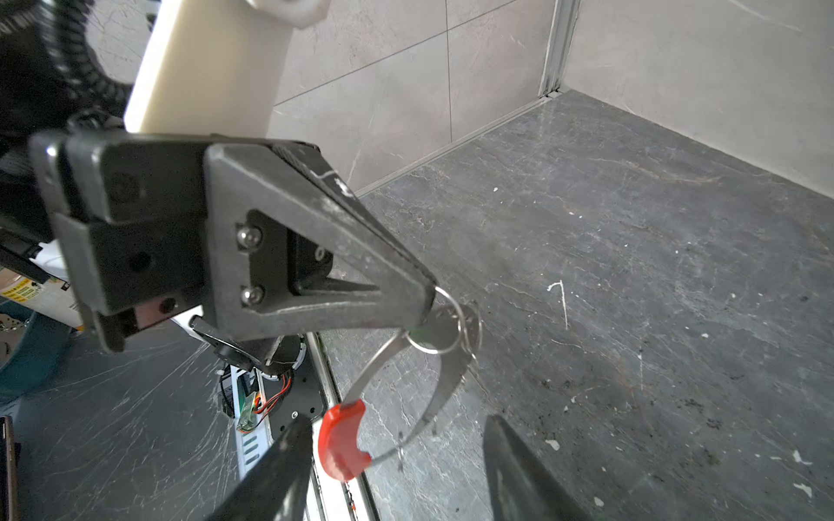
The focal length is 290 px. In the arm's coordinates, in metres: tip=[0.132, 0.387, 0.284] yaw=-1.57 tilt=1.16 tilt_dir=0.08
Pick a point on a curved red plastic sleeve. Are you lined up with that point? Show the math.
Curved red plastic sleeve: pixel (331, 451)
Going straight down, the gripper lands at: (442, 488)
Error right in the image ≈ -0.029 m
Error up in the image ≈ -0.002 m
Image right, in the arm's axes = (cos(yaw), sin(yaw)) = (cos(-1.57), sin(-1.57)) = (0.001, -1.000)
Image up, in the arm's axes = (-sin(yaw), cos(yaw)) = (1.000, 0.001)
Move = error right × image right + error up × image up = -0.029 × (0.001, -1.000) + (-0.002) × (1.000, 0.001) = (-0.002, 0.029) m
New position = tip + move = (0.132, 0.387) + (-0.002, 0.029) = (0.130, 0.416) m
Length of the move = √((-0.002)² + 0.029²) = 0.029 m
Lined up (within 0.02 m)? 0.029 ≥ 0.02, so no
